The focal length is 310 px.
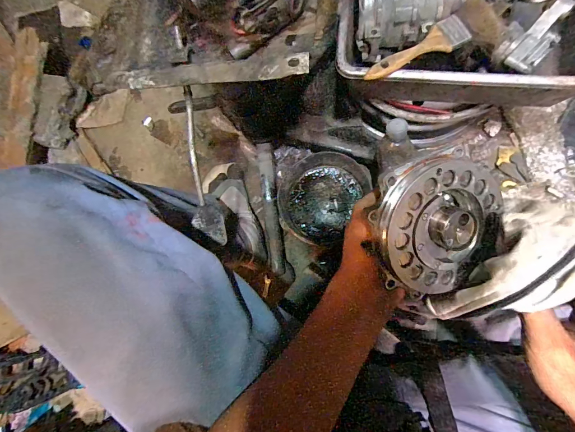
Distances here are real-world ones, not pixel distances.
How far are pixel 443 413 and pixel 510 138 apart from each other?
1.937 ft

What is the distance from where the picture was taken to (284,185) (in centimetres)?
71.3

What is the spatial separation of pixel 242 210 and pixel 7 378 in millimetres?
594

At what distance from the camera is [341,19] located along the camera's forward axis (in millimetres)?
477

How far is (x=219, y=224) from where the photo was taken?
44.3 centimetres

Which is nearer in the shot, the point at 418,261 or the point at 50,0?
the point at 418,261

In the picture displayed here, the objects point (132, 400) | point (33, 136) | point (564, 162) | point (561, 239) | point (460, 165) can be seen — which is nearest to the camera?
point (561, 239)

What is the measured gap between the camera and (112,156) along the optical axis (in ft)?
2.709

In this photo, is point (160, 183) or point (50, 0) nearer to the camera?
point (160, 183)

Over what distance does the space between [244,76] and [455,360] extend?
439 mm

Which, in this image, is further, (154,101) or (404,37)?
(154,101)

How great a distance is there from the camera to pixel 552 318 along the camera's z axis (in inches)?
8.28

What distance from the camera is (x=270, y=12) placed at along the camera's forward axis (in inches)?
11.53

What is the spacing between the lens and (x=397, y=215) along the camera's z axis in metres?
0.246

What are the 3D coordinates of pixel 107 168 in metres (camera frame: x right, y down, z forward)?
(-0.454, -0.121, 0.789)

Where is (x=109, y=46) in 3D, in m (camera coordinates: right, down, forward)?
(-0.486, -0.461, 0.852)

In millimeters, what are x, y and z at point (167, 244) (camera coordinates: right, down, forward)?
(-121, 29, 318)

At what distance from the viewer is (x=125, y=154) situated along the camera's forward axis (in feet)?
2.729

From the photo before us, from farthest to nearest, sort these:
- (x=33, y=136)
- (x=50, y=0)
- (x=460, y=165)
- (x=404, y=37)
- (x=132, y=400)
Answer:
(x=50, y=0)
(x=33, y=136)
(x=404, y=37)
(x=132, y=400)
(x=460, y=165)

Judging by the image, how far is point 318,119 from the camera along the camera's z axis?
726 mm

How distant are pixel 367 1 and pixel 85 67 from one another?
748mm

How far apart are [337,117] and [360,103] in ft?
0.190

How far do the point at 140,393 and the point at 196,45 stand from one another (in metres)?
0.359
